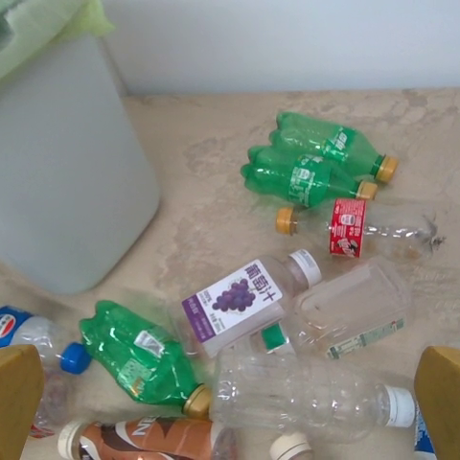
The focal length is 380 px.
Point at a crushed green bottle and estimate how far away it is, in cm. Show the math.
Pixel: (139, 354)
Edges: (123, 389), (173, 338)
Apparent span = sqrt((173 - 123)**2 + (389 - 338)**2) = 71 px
Real span ~ 6.7 cm
Distance = focal length * real span / apparent span = 380 * 6.7 / 71 = 35.9 cm
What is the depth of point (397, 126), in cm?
52.0
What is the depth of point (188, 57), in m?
0.642
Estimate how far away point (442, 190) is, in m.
0.444
